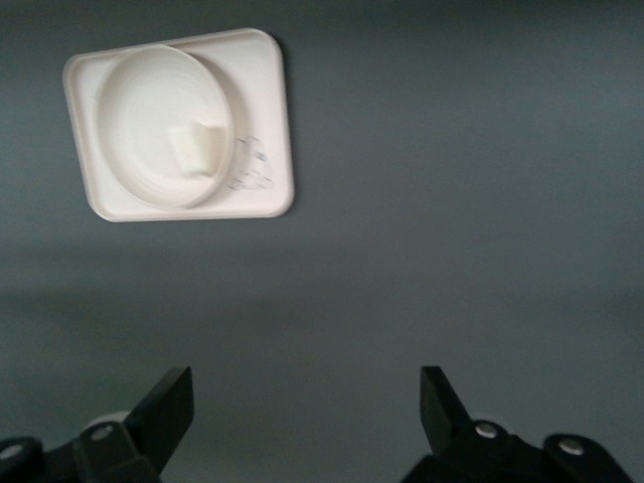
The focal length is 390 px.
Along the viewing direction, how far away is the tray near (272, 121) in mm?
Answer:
Maybe 469 mm.
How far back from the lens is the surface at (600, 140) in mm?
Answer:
The depth is 398 mm.
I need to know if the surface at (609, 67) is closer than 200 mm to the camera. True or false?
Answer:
false
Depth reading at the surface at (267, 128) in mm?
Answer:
I'd estimate 473 mm.
